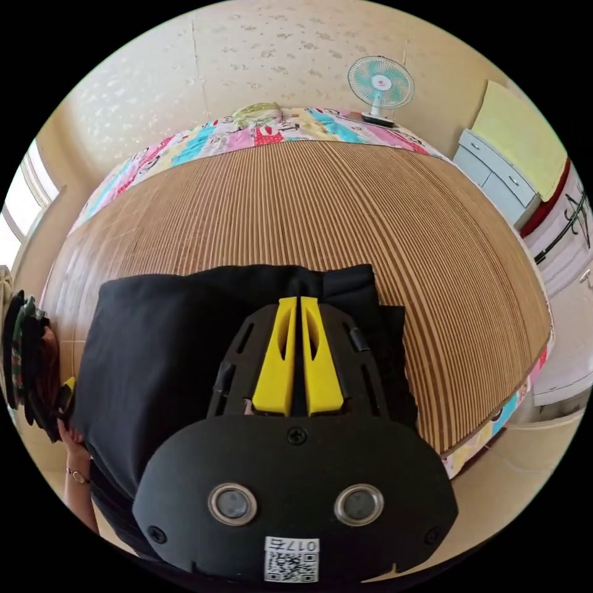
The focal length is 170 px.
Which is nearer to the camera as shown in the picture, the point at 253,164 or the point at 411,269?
the point at 411,269

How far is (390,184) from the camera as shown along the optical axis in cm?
33.7

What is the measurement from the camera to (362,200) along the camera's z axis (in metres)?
0.304

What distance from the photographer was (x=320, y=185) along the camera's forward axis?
0.322m

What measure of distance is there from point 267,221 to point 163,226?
0.238 m

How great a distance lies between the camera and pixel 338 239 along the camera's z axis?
0.851 ft

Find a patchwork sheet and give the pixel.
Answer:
[259,133]

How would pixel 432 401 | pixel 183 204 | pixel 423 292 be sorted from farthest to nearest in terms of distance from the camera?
pixel 183 204, pixel 423 292, pixel 432 401

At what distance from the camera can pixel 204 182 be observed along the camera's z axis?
34.9 centimetres

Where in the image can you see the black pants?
[167, 346]

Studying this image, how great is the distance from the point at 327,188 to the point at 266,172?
0.159 meters

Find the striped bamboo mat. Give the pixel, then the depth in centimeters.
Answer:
(370, 210), 29.2 centimeters

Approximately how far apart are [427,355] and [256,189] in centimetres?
43.1

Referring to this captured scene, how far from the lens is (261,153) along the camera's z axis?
0.408 m

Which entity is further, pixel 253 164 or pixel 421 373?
pixel 253 164

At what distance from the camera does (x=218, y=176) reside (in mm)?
357

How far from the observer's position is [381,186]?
331 millimetres

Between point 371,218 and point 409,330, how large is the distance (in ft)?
0.683

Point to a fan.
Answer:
(378, 83)

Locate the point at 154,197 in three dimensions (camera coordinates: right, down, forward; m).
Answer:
(-0.408, -0.308, 0.345)

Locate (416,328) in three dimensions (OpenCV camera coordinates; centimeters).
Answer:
(16.8, 3.4, 20.4)
